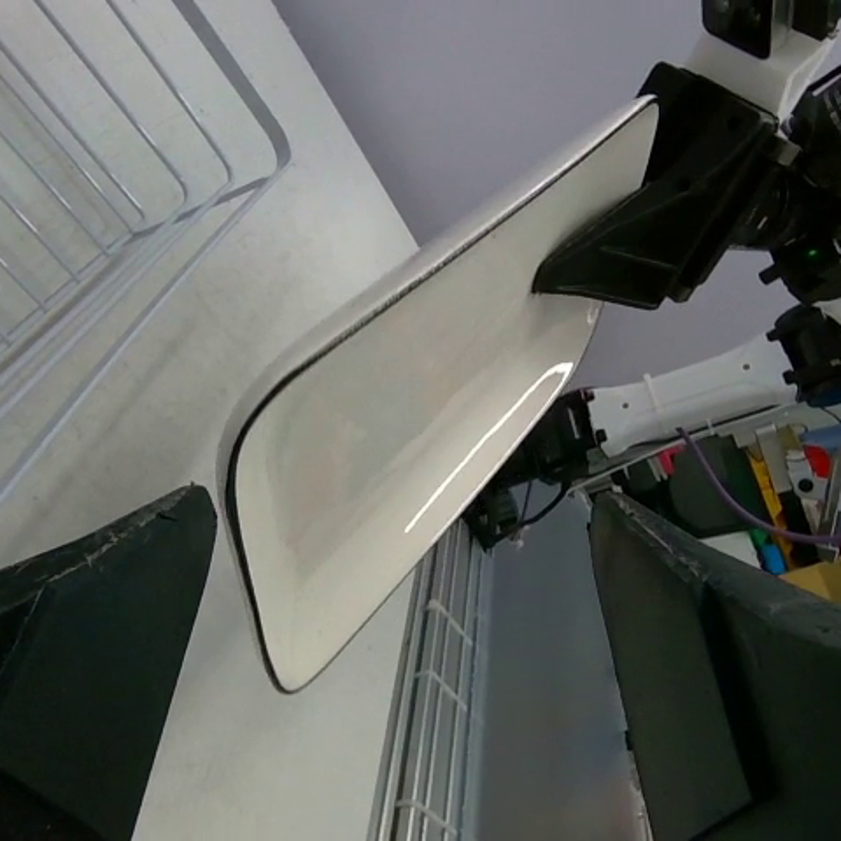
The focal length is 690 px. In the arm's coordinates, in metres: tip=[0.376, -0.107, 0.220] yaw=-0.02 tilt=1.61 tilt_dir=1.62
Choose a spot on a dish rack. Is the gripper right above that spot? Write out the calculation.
Dish rack: pixel (72, 148)
Spot straight below the gripper: (246, 561)
Offset right in the picture: about -0.059 m
Offset up in the picture: about 0.300 m
Picture right, in the arm's axes = (cos(yaw), sin(yaw)) = (cos(-0.02), sin(-0.02)) = (1.000, -0.020)
Picture up, in the arm's axes = (-sin(yaw), cos(yaw)) = (0.020, 1.000)
Move = offset right * picture right + offset up * picture up = -0.059 * (1.000, -0.020) + 0.300 * (0.020, 1.000) = (-0.053, 0.301) m
Target = tip + move = (0.376, -0.107) + (-0.053, 0.301) = (0.323, 0.194) m
Distance to move = sqrt((-0.053)^2 + 0.301^2) = 0.306 m
Lined up (within 0.02 m)? 0.306 >= 0.02, so no
